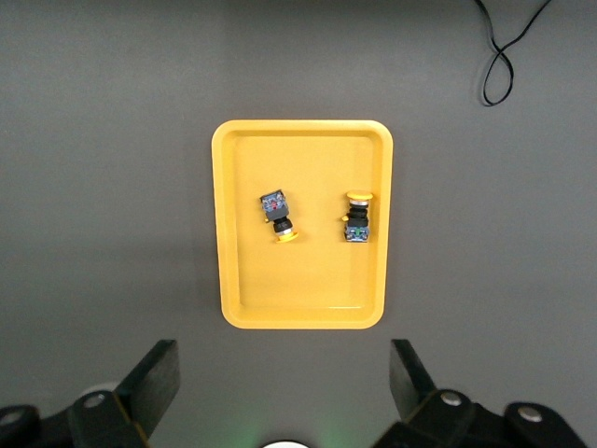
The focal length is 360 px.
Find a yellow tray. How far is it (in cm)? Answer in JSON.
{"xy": [318, 280], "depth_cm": 60.8}
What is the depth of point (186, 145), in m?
0.56
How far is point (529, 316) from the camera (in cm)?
61.9
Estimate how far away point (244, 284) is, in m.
0.61
